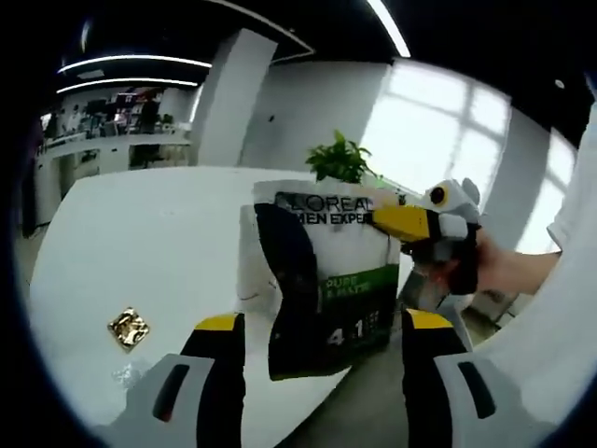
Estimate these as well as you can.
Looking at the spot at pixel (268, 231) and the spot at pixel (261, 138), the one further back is the spot at pixel (261, 138).
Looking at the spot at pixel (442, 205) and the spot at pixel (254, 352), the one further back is the spot at pixel (254, 352).
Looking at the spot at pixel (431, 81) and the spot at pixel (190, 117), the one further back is the spot at pixel (190, 117).
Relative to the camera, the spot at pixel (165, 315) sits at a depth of 0.218 m.
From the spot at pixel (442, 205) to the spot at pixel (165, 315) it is 0.418 m.
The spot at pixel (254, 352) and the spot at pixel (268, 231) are 0.227 m apart.
